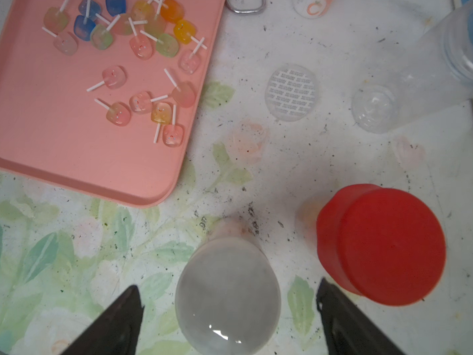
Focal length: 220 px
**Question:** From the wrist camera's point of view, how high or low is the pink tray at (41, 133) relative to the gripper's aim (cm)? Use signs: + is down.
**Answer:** -1.0

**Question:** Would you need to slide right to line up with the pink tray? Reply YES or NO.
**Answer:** NO

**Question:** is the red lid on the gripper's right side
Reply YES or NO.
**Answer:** YES

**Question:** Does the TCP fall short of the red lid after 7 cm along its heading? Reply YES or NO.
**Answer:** NO

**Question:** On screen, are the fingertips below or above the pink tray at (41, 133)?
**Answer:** below

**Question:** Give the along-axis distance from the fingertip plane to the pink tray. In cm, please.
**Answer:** 16.7

